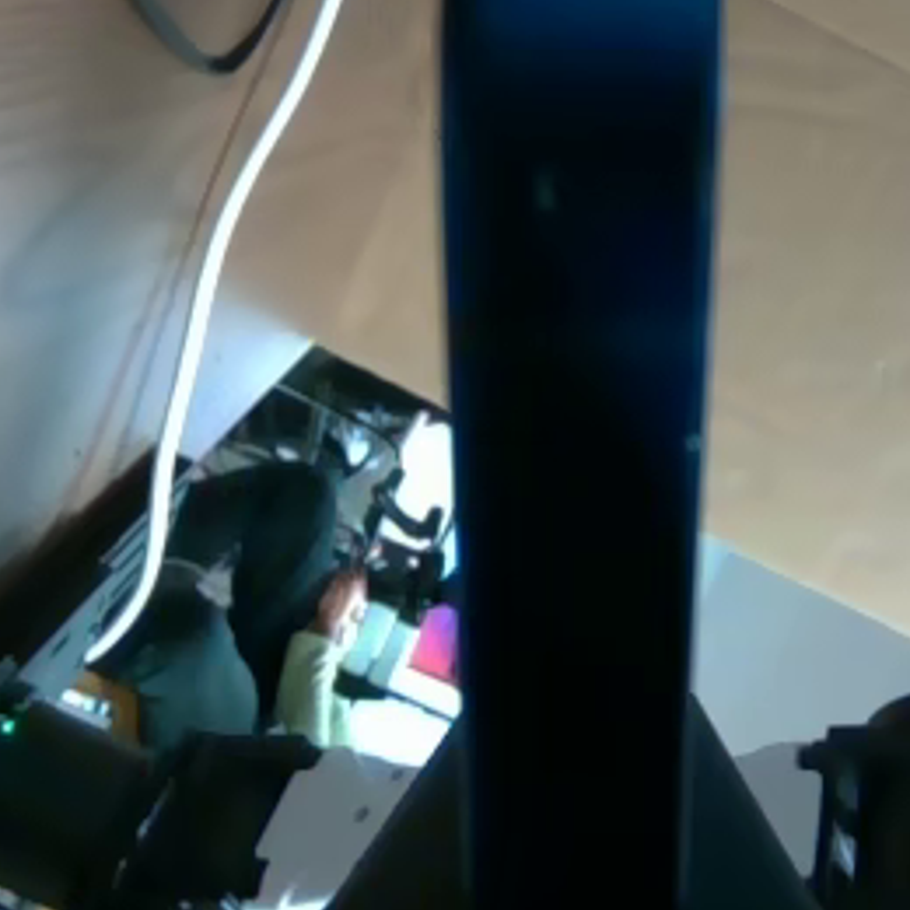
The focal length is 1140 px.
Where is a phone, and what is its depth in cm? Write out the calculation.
Position in the image: (579, 313)
Endpoints: (454, 395), (706, 402)
Span in the image = sqrt((706 - 454)**2 + (402 - 395)**2) = 252 px
Actual span ~ 1.1 cm
Distance from the camera = focal length * actual span / span in the image = 1140 * 1.1 / 252 = 5.0 cm
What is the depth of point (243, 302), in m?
0.62
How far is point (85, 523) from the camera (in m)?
0.52
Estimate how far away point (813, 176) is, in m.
0.86
